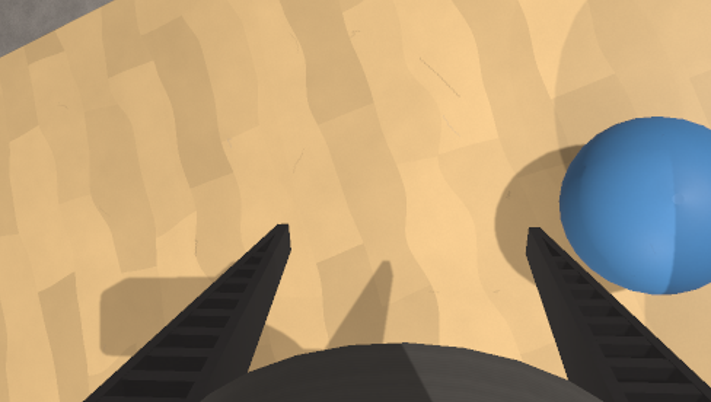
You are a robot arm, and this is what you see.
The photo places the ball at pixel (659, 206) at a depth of 0.157 m.
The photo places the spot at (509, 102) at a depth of 0.238 m.
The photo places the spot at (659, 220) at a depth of 0.157 m.
